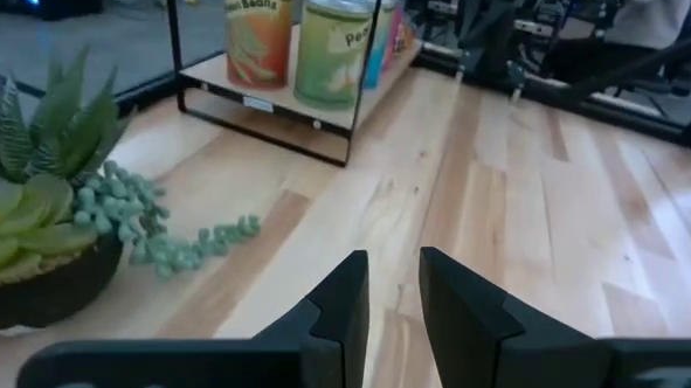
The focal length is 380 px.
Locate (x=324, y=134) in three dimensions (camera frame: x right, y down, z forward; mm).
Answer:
(-24, -67, 434)

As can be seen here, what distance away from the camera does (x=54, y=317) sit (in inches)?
7.99

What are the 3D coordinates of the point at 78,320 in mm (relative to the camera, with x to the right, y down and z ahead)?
(-156, 74, 224)

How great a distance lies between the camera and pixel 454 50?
763 mm

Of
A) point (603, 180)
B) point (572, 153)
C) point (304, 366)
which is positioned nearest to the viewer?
point (304, 366)

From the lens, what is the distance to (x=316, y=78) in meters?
0.378

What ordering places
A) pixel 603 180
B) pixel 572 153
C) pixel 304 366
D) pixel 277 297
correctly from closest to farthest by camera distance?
pixel 304 366 < pixel 277 297 < pixel 603 180 < pixel 572 153

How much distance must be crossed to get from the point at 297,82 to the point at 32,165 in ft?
0.806

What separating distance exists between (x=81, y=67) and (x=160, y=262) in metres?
0.119

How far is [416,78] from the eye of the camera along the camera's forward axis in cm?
66.1

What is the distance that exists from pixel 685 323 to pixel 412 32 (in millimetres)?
508

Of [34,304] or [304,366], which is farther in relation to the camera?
[34,304]

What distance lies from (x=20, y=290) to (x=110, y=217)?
0.051 m

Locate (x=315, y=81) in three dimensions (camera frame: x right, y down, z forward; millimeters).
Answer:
(-30, -112, 380)

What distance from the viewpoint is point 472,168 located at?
445mm

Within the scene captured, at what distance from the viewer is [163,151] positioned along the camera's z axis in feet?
1.209

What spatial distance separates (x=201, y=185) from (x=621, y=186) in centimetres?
50.4

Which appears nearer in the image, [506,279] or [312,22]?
[506,279]

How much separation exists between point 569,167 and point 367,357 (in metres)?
0.409

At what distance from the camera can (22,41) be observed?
2298 mm

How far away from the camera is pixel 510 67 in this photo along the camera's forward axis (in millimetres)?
678

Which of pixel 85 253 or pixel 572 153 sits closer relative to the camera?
pixel 85 253

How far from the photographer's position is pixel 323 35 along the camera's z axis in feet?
1.151
